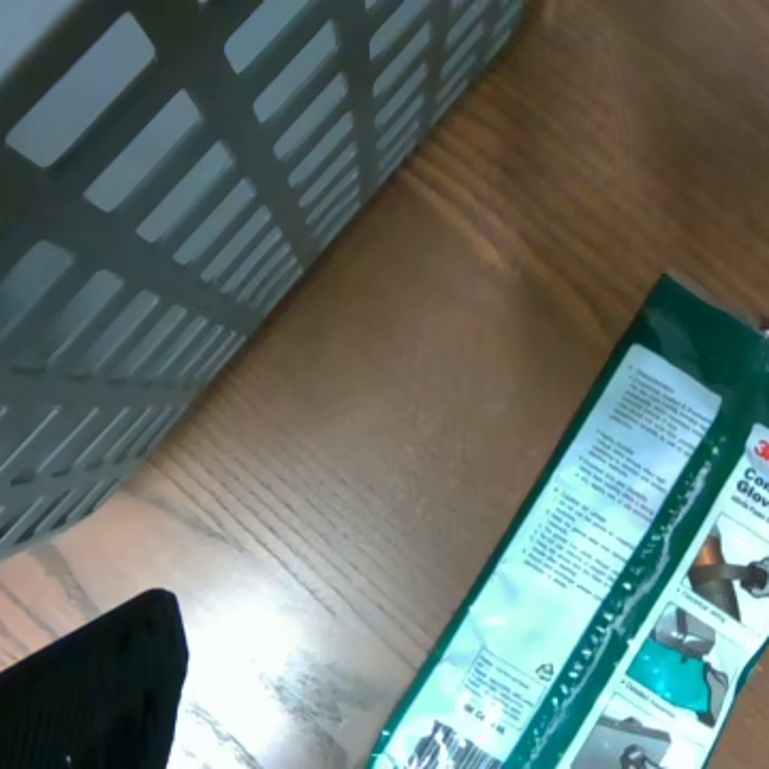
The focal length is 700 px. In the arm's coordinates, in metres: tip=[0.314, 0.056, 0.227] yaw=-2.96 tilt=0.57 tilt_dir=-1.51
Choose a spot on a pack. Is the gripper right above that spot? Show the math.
Pack: pixel (644, 558)
Where the gripper would land: (435, 511)
Error right in the image: about 0.098 m
Error up in the image: about -0.021 m
Image right, in the arm's axes = (cos(yaw), sin(yaw)) = (cos(-2.96), sin(-2.96)) = (-0.984, -0.181)
Image up, in the arm's axes = (-sin(yaw), cos(yaw)) = (0.181, -0.984)
Move = error right * image right + error up * image up = 0.098 * (-0.984, -0.181) + (-0.021) * (0.181, -0.984) = (-0.100, 0.003) m
Target = tip + move = (0.314, 0.056) + (-0.100, 0.003) = (0.214, 0.059) m
Length of the move = sqrt((-0.100)^2 + 0.003^2) = 0.100 m
Lined up (within 0.02 m)? 0.100 >= 0.02, so no
